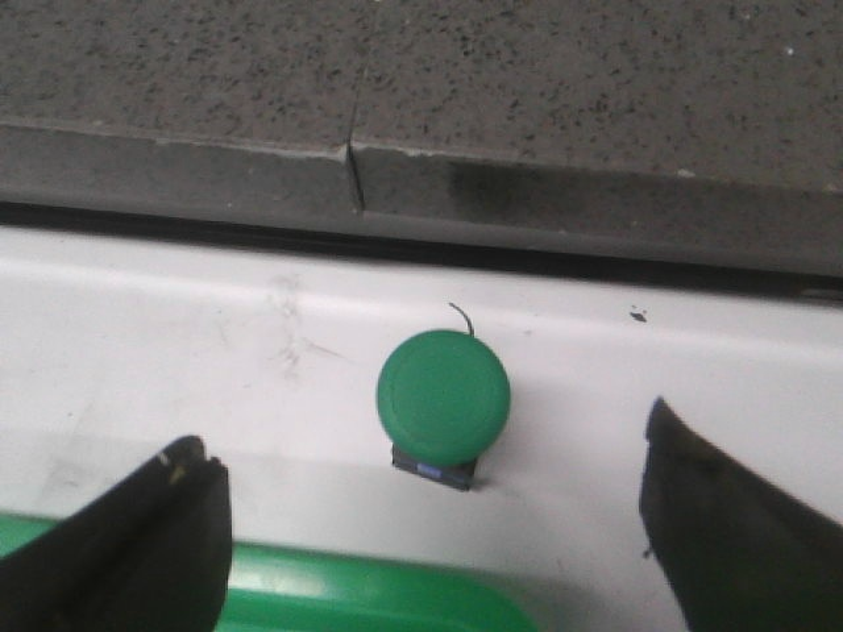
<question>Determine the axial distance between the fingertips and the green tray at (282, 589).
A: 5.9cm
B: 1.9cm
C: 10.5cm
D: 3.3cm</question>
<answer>A: 5.9cm</answer>
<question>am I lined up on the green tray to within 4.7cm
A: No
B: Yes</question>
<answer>A: No</answer>
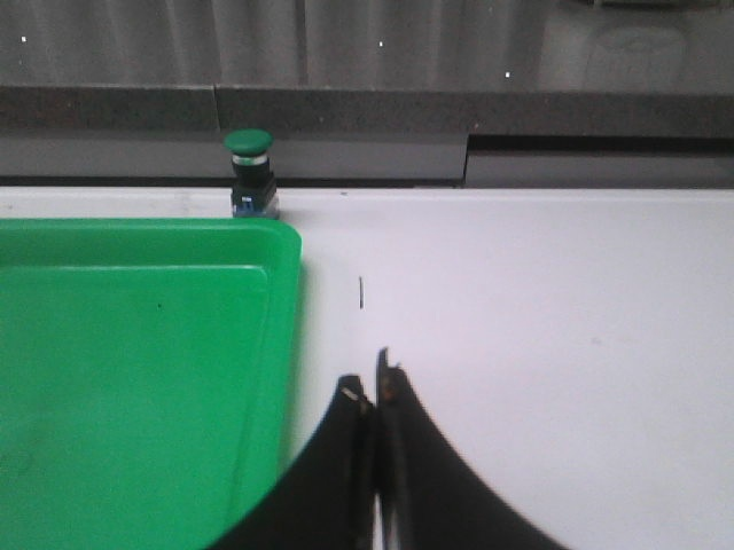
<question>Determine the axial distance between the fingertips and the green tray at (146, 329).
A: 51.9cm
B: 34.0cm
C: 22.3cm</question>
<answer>C: 22.3cm</answer>
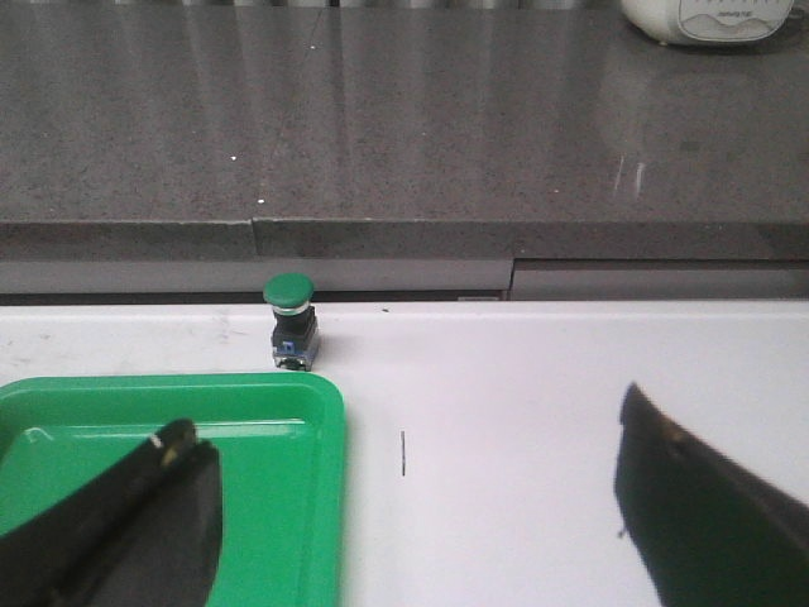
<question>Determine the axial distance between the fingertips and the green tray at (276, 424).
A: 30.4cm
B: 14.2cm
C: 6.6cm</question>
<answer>A: 30.4cm</answer>
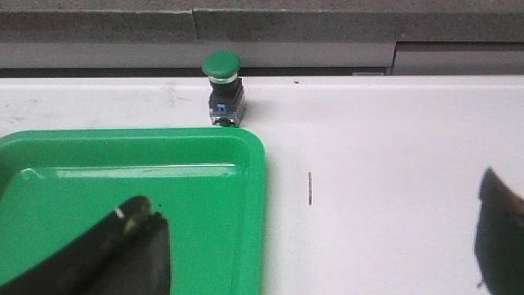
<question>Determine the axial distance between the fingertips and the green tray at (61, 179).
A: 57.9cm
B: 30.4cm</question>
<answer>B: 30.4cm</answer>
